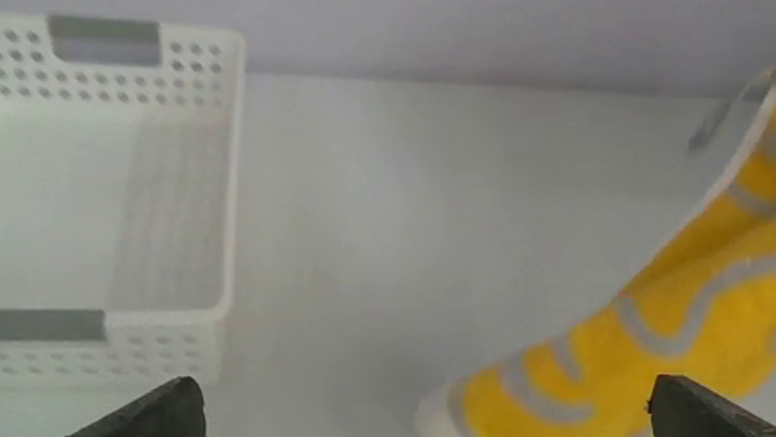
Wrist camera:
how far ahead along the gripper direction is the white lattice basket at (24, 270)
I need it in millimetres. It's 255 millimetres.
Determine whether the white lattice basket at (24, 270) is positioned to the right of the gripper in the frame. No.
